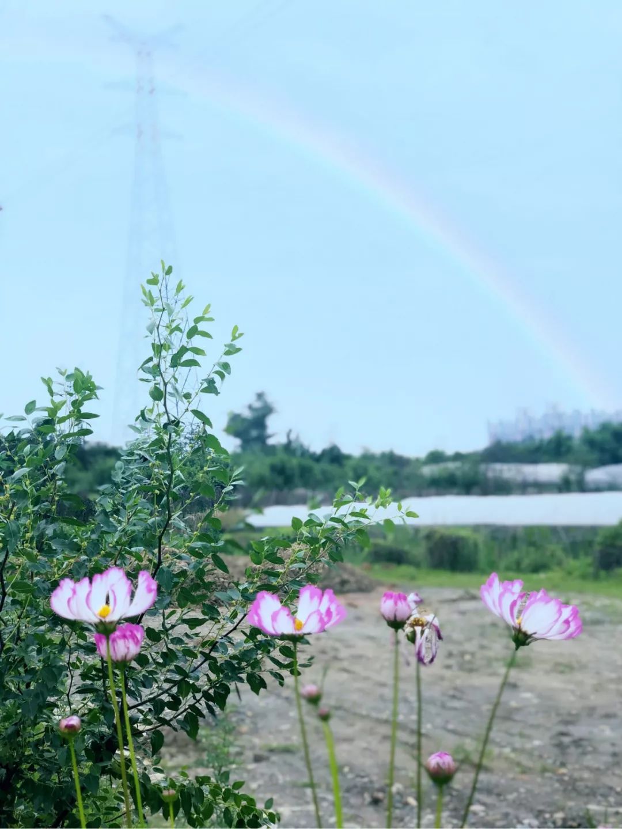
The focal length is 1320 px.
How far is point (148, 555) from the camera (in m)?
1.099
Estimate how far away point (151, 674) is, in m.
1.070
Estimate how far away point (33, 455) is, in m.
1.083
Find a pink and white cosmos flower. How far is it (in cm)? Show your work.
Location: (103, 597)
Opposite edges: (50, 602), (156, 591)
Span in pixels = sqrt((156 - 50)^2 + (602 - 591)^2) = 107 px
Physical span: about 6.8 cm
Depth = focal length * physical span / span in pixels = 1320 * 6.8 / 107 = 83.9 cm
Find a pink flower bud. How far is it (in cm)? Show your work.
Location: (121, 642)
Opposite edges: (97, 651), (144, 634)
Span in pixels = sqrt((144 - 97)^2 + (651 - 634)^2) = 50 px
Physical span: about 3.2 cm
Depth = focal length * physical span / span in pixels = 1320 * 3.2 / 50 = 84.5 cm
